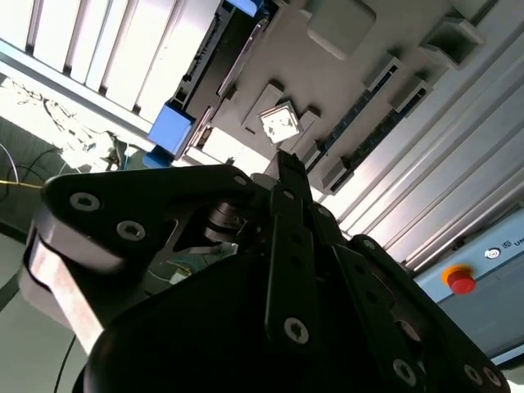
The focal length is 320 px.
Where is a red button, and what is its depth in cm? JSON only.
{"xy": [461, 282], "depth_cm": 39.5}
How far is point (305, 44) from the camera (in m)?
0.307
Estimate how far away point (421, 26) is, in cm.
29.4
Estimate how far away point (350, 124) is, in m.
0.320
